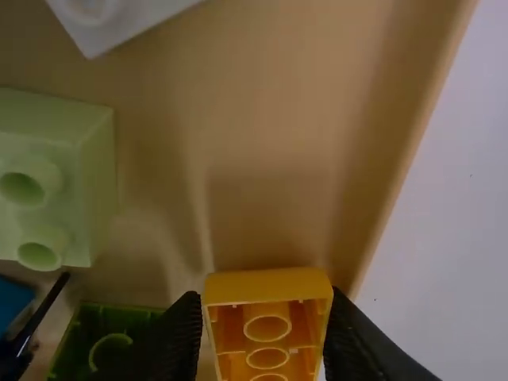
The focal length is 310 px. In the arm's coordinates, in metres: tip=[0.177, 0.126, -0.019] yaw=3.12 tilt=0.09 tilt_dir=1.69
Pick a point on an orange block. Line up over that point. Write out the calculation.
Orange block: pixel (269, 288)
Where the gripper would land: (262, 306)
Gap right in the image ≈ 0.002 m
Gap up in the image ≈ 0.020 m
Image right, in the arm's axes = (cos(yaw), sin(yaw)) = (cos(3.12), sin(3.12)) = (-1.000, 0.022)
Image up, in the arm's axes = (-sin(yaw), cos(yaw)) = (-0.022, -1.000)
Move = gap right * image right + gap up * image up = 0.002 * (-1.000, 0.022) + 0.020 * (-0.022, -1.000) = (-0.002, -0.020) m
New position = tip + move = (0.177, 0.126) + (-0.002, -0.020) = (0.175, 0.106) m
Distance to move = sqrt((-0.002)^2 + (-0.020)^2) = 0.02010 m
Already lined up (within 0.02 m)? 0.02010 >= 0.02, so no
